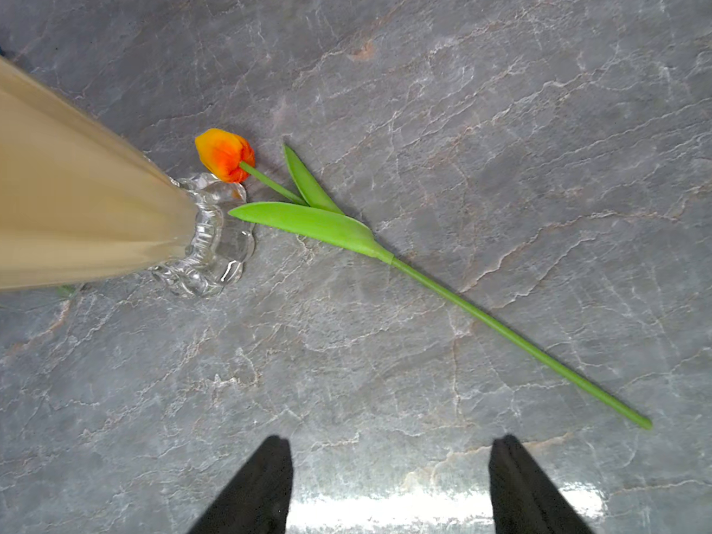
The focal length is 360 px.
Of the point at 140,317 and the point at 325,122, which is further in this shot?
the point at 140,317

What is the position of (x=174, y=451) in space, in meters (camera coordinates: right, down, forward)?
(-0.131, 0.124, 0.284)

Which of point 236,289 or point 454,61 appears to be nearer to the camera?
point 454,61

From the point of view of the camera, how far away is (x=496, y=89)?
228 millimetres

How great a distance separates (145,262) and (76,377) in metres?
0.171

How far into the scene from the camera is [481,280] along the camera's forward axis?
22.1 centimetres

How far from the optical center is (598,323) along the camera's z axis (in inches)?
7.78

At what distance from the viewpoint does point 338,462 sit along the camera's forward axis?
0.241m

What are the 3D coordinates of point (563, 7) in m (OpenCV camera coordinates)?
(0.134, -0.156, 0.218)

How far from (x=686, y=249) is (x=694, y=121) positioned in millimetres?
69

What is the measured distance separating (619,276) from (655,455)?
89 mm

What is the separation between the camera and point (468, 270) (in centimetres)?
22.4

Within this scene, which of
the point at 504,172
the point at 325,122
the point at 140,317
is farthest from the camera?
the point at 140,317

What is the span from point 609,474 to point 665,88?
20.7 cm

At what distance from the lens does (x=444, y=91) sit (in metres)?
0.240

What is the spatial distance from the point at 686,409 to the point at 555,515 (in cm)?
18.1

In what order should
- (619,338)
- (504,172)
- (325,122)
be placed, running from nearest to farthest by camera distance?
(619,338) → (504,172) → (325,122)

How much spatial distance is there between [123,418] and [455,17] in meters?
0.371

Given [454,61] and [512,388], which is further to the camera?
[454,61]

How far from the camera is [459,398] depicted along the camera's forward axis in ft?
0.720

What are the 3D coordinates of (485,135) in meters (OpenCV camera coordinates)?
(0.085, -0.080, 0.228)

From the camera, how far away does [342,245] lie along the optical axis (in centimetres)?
24.0

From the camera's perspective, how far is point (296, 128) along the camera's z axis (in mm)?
275
